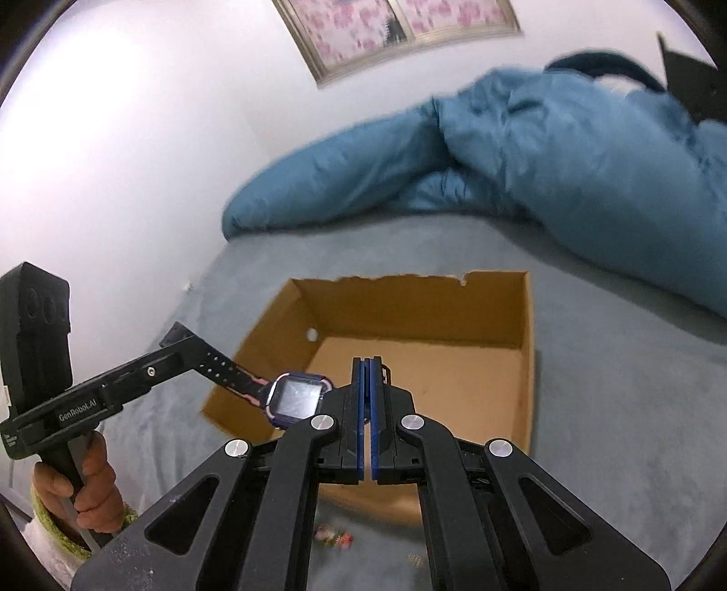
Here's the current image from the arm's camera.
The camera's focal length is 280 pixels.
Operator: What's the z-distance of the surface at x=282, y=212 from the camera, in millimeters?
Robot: 713
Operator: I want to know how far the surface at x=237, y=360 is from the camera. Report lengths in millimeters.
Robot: 297
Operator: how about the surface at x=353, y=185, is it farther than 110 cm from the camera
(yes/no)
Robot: No.
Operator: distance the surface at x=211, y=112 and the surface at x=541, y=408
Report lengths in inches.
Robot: 91.0
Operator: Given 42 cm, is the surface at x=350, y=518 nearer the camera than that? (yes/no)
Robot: Yes.
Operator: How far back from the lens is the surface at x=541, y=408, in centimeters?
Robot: 23.1
